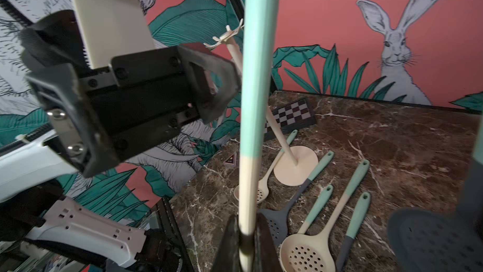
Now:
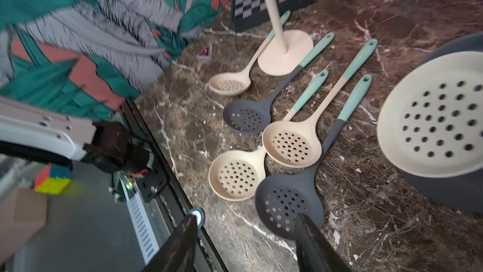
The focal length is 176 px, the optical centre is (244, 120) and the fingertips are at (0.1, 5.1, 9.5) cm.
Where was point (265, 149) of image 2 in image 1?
[282, 266]
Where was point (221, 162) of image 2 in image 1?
out of view
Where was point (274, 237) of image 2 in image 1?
out of view
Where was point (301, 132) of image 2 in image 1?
[316, 247]
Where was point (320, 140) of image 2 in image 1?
[333, 257]
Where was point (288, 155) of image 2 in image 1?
out of view
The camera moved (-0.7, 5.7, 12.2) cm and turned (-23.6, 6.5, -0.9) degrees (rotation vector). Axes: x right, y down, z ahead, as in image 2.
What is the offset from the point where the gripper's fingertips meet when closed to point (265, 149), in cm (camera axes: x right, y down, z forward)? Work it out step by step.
Match in image 1: (282, 266)
Lens distortion: small, but non-square pixels can throw off triangulation
Depth by eye: about 29.1 cm
Right of the camera: about 3.5 cm
Down from the camera: about 4.4 cm
Offset = (right, down, depth) - fingertips = (3.5, 4.4, 29.1) - (0.1, 5.1, 9.5) = (3.4, -0.7, 19.6) cm
Between the fingers? no
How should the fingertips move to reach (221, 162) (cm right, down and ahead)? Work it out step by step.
Match in image 1: out of view, so can't triangulate
Depth by eye: about 34.3 cm
Right of the camera: about -4.4 cm
Down from the camera: about 7.5 cm
Offset = (right, down, depth) - fingertips = (-4.4, 7.5, 34.3) - (0.1, 5.1, 9.5) = (-4.5, 2.4, 24.8) cm
Between the fingers? no
